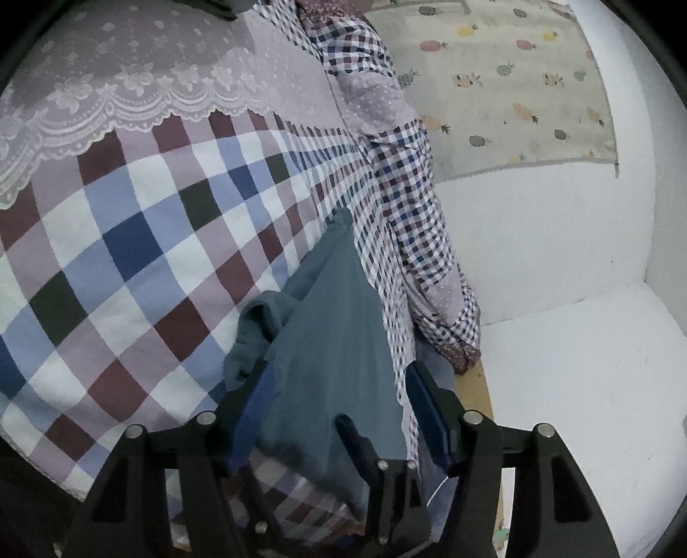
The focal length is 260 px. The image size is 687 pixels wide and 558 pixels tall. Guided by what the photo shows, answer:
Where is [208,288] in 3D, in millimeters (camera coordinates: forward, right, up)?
(133, -72, 5)

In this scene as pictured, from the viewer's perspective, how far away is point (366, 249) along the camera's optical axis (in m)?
0.570

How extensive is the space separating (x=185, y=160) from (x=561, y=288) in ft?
7.139

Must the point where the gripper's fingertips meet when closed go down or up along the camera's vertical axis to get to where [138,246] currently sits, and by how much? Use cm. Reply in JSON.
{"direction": "up", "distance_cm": 5.8}

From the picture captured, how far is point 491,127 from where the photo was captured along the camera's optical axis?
39.84 inches

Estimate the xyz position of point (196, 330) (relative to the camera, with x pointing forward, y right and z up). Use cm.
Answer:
(12.4, -7.6, -1.8)

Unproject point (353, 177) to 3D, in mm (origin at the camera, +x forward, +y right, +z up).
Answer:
(579, 32, 281)

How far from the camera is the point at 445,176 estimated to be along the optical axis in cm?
123.4

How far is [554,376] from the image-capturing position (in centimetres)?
117.1

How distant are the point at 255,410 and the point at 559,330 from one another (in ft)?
6.771

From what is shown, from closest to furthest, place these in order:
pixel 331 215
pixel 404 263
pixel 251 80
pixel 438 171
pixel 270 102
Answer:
pixel 251 80 < pixel 270 102 < pixel 331 215 < pixel 404 263 < pixel 438 171

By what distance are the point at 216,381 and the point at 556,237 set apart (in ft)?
6.231

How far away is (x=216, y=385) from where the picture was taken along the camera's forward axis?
13.2 cm

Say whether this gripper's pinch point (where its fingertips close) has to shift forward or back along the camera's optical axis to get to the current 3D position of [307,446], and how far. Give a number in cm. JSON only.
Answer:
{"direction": "forward", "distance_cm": 4.7}

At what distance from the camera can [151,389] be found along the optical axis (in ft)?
0.324

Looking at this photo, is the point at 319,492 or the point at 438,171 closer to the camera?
the point at 319,492

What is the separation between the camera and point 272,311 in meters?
0.160

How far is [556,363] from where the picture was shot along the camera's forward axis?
1222 mm

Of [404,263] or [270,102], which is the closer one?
[270,102]

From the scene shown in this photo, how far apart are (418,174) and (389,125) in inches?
8.21

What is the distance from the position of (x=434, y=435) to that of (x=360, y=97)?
89.6cm

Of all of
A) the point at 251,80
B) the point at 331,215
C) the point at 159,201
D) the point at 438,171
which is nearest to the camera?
the point at 159,201

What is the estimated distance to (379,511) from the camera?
13.9 cm

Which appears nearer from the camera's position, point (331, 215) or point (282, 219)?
point (282, 219)

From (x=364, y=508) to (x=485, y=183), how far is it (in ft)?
4.955

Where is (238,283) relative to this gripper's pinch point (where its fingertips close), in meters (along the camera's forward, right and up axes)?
(0.023, -0.062, 0.043)

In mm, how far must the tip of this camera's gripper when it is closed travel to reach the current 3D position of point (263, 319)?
61
